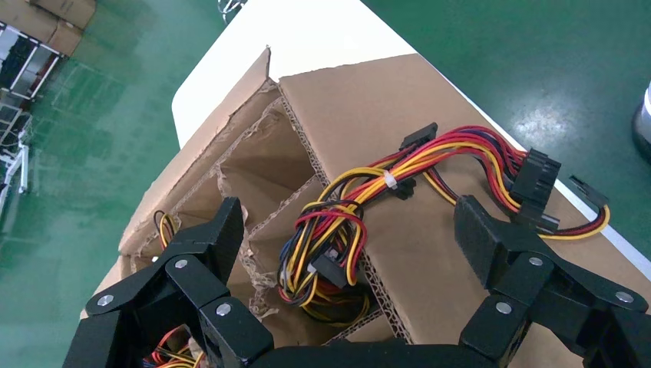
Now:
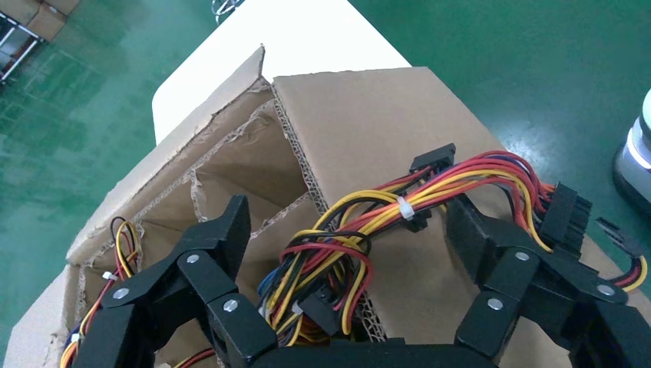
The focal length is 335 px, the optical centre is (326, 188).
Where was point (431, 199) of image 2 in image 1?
[410, 170]
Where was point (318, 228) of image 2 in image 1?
[322, 200]
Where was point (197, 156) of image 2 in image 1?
[220, 153]
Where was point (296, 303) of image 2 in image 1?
[310, 264]
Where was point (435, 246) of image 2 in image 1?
[421, 209]
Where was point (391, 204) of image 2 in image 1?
[379, 177]
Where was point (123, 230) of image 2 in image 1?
[164, 221]
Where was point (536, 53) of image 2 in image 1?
[547, 18]
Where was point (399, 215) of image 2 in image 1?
[385, 185]
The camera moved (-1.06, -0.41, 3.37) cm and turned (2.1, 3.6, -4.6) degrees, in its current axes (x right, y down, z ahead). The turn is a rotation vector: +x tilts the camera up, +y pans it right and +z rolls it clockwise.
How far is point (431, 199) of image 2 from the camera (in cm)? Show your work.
Same point in image 1: (410, 170)
Lens distortion: small
Without the rotation = (410, 170) rotated by (-2.1, -3.6, 4.6) degrees = (389, 188)
Disparity in x = 389 − 431 = -42 px
Pixels from centre = 389 − 326 = 63 px
Depth = (focal length × move right − pixels from centre × move ahead) ÷ disparity = (335 × (-1.06) − 63 × 3.37) ÷ (-42) = (-355.1 − 212.31) ÷ (-42) = -567.41 ÷ (-42) = 13.5 cm
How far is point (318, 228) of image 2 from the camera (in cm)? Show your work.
Same point in image 1: (322, 200)
Lens distortion: small
Without the rotation = (322, 200) rotated by (-2.1, -3.6, 4.6) degrees = (299, 211)
Disparity in x = 299 − 318 = -19 px
Pixels from centre = 299 − 326 = -27 px
Depth = (focal length × move right − pixels from centre × move ahead) ÷ disparity = (335 × (-1.06) − (-27) × 3.37) ÷ (-19) = (-355.1 − (-90.99)) ÷ (-19) = -264.11 ÷ (-19) = 13.9 cm
